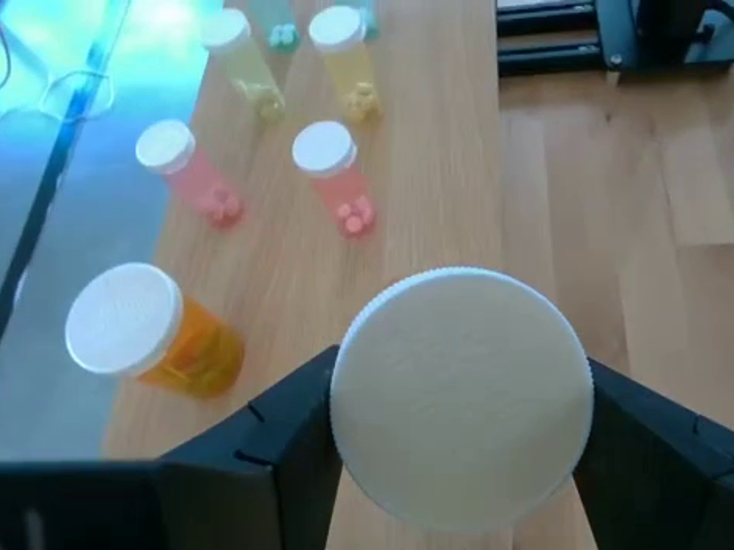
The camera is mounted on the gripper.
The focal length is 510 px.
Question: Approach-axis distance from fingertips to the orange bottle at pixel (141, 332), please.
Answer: Something like 8.2 centimetres.

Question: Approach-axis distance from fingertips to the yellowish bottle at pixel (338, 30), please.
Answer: Something like 17.9 centimetres.

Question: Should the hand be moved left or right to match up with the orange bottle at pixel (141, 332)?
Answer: I'm going with left.

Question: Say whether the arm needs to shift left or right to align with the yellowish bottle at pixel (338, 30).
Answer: It's left for the yellowish bottle at pixel (338, 30).

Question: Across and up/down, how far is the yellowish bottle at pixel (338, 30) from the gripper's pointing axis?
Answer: It's 4.8 centimetres left and 8.9 centimetres up in the gripper's frame.

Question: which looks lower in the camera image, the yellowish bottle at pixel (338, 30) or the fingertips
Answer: The fingertips are lower in the camera image.

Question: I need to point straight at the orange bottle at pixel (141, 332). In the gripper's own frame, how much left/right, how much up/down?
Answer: In the gripper's own frame, pointing the fingers straight at the orange bottle at pixel (141, 332) calls for a shift of 11.7 centimetres left and 2.9 centimetres down.

